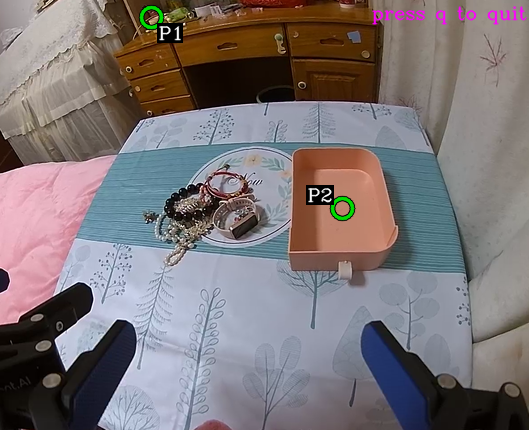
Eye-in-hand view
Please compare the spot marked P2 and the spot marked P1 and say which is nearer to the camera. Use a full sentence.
Weighing the spot marked P2 against the spot marked P1 for camera distance, the nearer is the spot marked P2.
